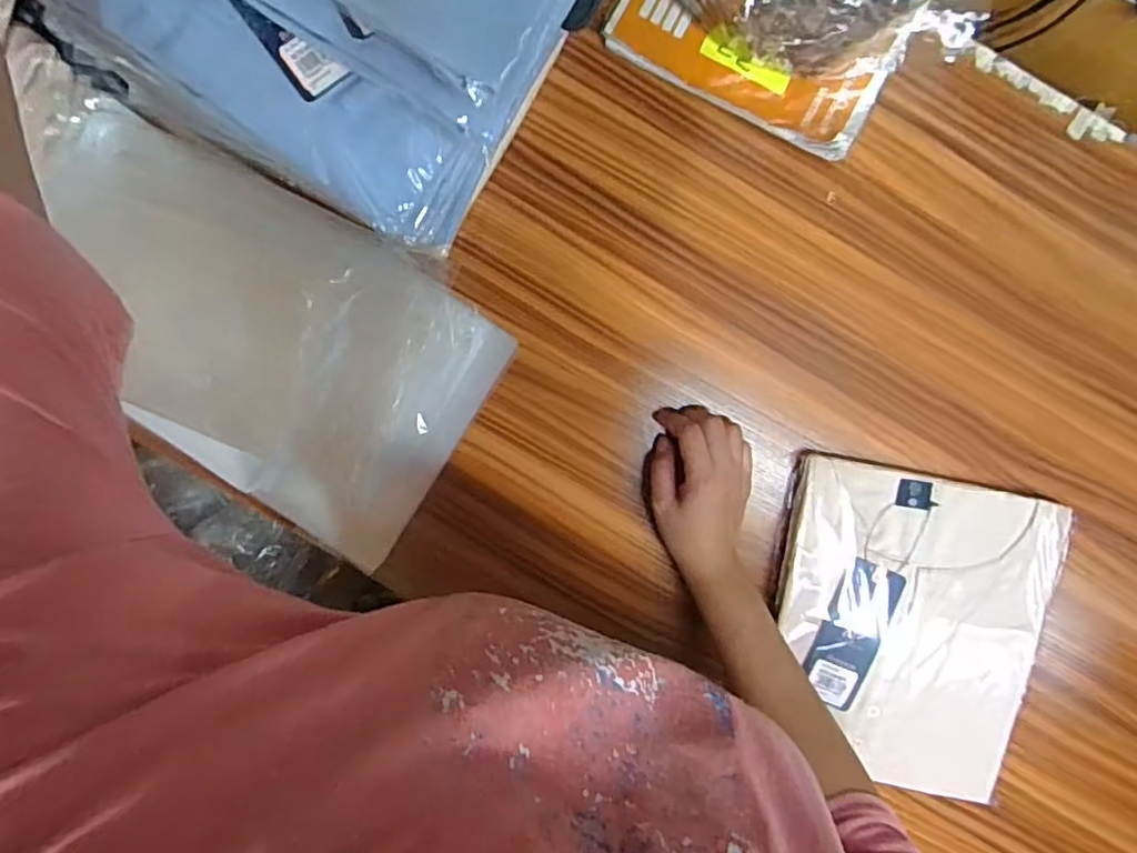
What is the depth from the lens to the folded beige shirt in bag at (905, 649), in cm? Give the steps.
Edges: (948, 478), (883, 784)
Real size across the line of sight ≈ 25.2 cm
Size in pixels = sqrt((948 - 883)^2 + (784 - 478)^2) = 313 px
Focal length ≈ 640 px
Distance from the camera = focal length * real size / size in pixels = 640 * 25.2 / 313 = 51.5 cm
